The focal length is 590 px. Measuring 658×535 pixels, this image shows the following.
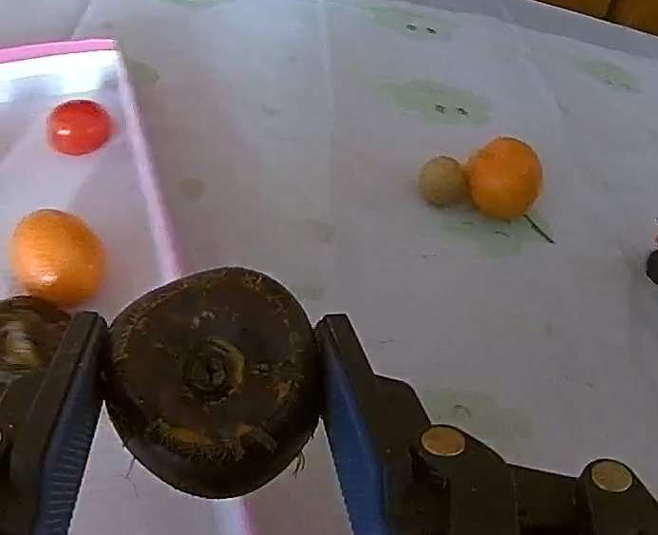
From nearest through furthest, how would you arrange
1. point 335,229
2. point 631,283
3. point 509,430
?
point 509,430 < point 335,229 < point 631,283

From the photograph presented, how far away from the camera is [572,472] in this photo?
21.5 centimetres

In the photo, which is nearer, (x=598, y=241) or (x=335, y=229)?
(x=335, y=229)

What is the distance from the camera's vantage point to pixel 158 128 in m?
0.28

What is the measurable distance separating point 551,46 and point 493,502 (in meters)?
0.45

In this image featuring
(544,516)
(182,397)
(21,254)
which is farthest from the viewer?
(21,254)

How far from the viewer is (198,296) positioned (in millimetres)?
110

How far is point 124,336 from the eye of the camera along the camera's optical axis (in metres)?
0.10

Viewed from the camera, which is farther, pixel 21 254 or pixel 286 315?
pixel 21 254

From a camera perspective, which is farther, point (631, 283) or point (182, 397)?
point (631, 283)

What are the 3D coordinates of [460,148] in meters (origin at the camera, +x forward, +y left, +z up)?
(0.325, -0.077, 0.065)

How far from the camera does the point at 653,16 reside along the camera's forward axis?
1.726ft

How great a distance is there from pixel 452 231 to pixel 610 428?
0.12m

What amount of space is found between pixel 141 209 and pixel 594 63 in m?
0.39

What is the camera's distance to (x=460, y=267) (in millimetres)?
270

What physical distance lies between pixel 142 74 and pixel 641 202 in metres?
0.32

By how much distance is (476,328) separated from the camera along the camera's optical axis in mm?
249

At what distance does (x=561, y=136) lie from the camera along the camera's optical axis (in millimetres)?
358

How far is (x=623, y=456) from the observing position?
0.734 ft

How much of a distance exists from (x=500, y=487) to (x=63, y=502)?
0.205ft

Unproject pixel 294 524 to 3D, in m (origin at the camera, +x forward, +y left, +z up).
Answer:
(0.181, 0.008, -0.085)

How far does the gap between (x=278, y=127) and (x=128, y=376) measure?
21.9cm

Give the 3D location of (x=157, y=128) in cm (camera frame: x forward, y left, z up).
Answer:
(27.8, 8.6, 6.9)
